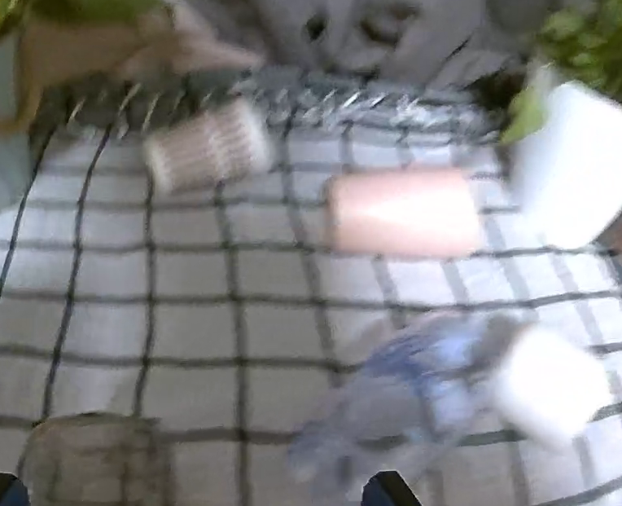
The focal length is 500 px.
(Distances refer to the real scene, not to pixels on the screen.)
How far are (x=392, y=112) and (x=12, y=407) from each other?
45.5 cm

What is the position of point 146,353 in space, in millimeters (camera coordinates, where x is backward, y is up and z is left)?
(-303, -63, 104)

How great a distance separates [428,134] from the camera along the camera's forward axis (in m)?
0.53

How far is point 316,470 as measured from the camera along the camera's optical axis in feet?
0.72

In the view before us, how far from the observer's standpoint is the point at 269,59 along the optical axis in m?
0.53

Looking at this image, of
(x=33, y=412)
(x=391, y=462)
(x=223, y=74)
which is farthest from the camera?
(x=223, y=74)

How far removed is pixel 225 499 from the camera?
0.24 meters

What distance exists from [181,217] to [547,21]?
332 mm

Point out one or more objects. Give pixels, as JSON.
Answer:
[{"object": "grey cup", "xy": [97, 477]}]

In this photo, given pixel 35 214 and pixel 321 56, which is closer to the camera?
pixel 35 214

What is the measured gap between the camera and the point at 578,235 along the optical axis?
434mm

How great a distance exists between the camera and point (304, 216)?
0.41 metres

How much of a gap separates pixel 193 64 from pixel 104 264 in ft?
0.88

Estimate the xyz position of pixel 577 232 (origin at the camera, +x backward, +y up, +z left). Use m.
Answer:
(-0.431, 0.030, -0.256)

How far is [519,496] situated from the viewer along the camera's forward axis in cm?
26.5

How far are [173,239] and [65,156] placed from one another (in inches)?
6.96

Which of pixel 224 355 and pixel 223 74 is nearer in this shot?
pixel 224 355

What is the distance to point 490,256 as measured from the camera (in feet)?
1.35
